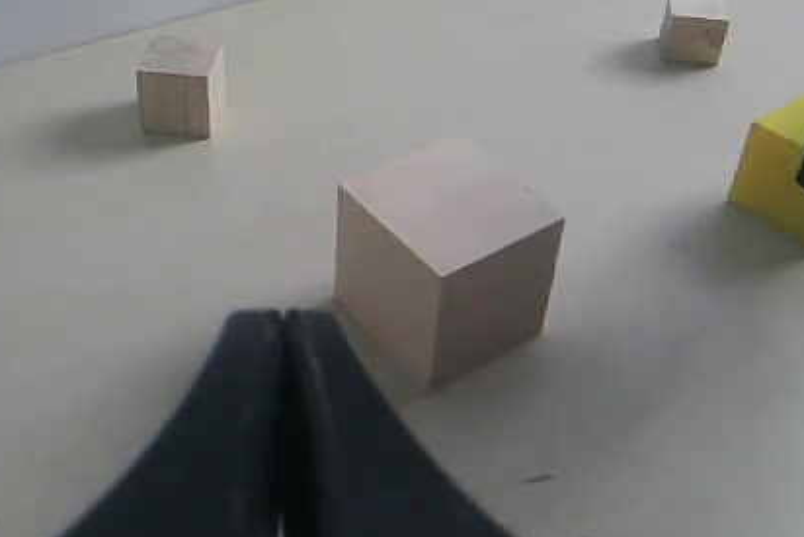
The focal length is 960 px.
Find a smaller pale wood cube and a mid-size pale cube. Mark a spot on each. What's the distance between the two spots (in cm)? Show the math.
Smaller pale wood cube: at (178, 71), depth ≈ 63.3 cm
Mid-size pale cube: at (447, 247), depth ≈ 44.6 cm
Gap in the image plane ≈ 17.2 cm
Depth gap = 63.3 − 44.6 = 18.7 cm
Total distance = √(gap in the image plane² + depth gap²) = √(17.2² + 18.7²) = 25.4 cm
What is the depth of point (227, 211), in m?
0.592
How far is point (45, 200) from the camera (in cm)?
60.3
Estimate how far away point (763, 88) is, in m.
0.705
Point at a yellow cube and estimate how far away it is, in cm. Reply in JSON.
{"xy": [767, 190], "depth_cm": 57.5}
